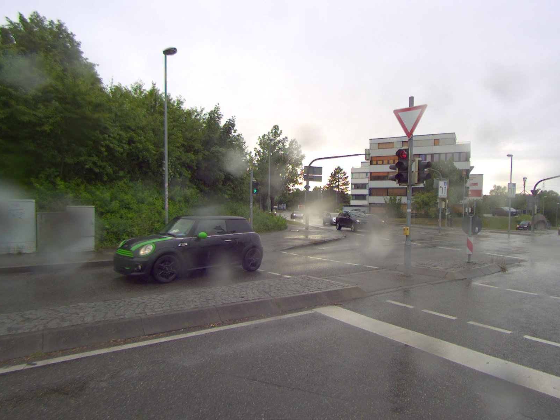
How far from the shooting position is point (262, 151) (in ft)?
196

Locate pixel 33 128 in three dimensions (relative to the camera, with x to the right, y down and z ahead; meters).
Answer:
(-9.18, -2.90, 12.85)

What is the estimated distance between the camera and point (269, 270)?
29.0 ft

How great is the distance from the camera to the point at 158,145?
19108 mm

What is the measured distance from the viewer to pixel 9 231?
33.3ft

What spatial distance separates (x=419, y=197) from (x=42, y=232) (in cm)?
5748

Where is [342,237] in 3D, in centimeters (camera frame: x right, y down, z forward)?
(363, 151, 1999)

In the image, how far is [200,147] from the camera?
22.1 metres

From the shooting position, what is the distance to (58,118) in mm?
13367

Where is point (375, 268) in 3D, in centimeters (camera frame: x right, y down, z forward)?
(252, 149, 907)

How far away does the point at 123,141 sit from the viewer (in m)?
17.1

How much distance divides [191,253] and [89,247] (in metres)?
5.95

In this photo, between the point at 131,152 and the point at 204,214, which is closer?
the point at 131,152

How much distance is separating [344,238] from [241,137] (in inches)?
499

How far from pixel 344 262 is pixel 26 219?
962 cm

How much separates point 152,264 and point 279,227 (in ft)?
56.3

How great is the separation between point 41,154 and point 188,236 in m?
9.26

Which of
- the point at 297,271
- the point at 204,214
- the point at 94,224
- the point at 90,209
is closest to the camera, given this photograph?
the point at 297,271

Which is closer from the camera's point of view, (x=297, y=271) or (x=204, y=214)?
(x=297, y=271)

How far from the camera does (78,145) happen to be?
13878mm

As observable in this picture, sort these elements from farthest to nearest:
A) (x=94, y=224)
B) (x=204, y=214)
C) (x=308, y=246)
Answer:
(x=204, y=214) > (x=308, y=246) > (x=94, y=224)

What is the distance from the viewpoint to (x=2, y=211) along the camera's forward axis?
10032 millimetres

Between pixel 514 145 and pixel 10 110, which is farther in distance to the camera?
pixel 514 145
